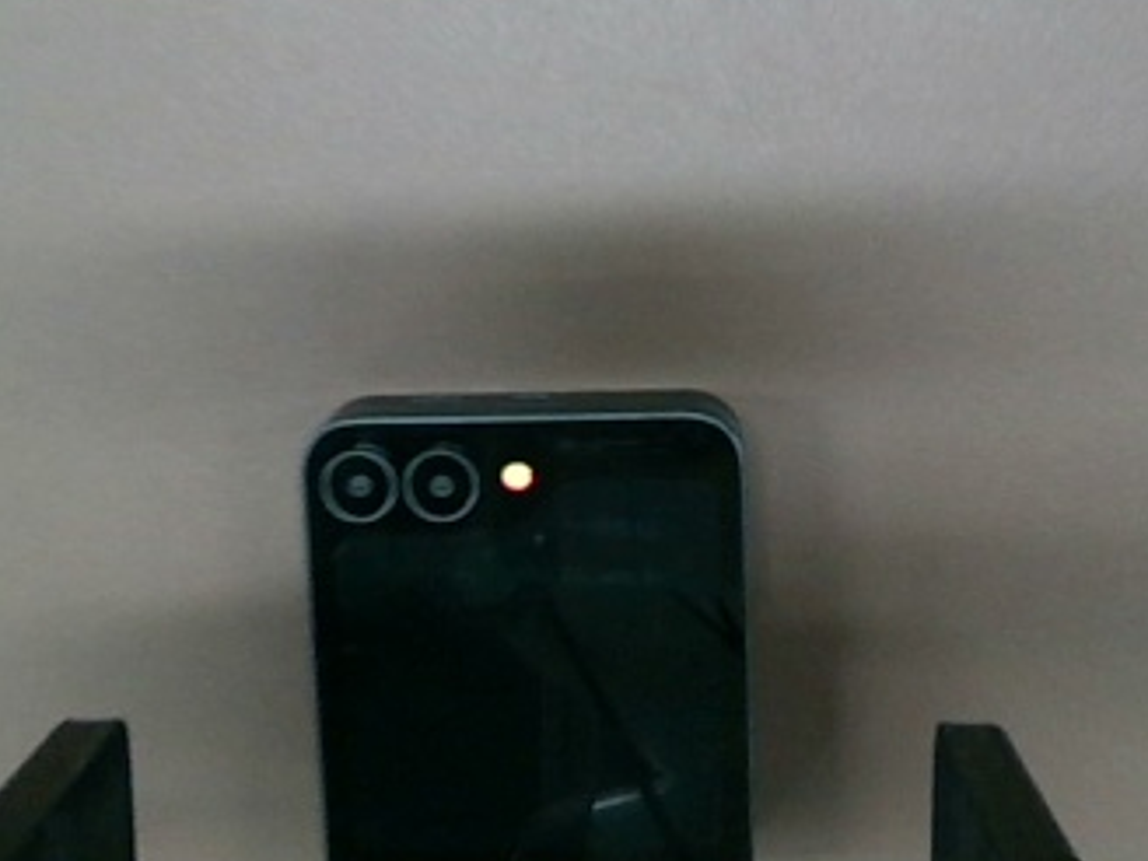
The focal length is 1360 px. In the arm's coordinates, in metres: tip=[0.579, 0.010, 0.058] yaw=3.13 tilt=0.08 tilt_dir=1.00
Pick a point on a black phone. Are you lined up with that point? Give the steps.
Black phone: pixel (526, 558)
Where the gripper would land: (566, 598)
Offset right in the image ≈ -0.006 m
Offset up in the image ≈ 0.006 m
Image right, in the arm's axes = (cos(yaw), sin(yaw)) = (cos(3.13), sin(3.13)) = (-1.000, 0.012)
Image up, in the arm's axes = (-sin(yaw), cos(yaw)) = (-0.012, -1.000)
Move = offset right * image right + offset up * image up = -0.006 * (-1.000, 0.012) + 0.006 * (-0.012, -1.000) = (0.006, -0.006) m
Goal = tip + move = (0.579, 0.010) + (0.006, -0.006) = (0.585, 0.004) m
Length of the move = sqrt(0.006^2 + (-0.006)^2) = 0.008 m
Lined up (within 0.02 m)? 0.008 < 0.02, so yes
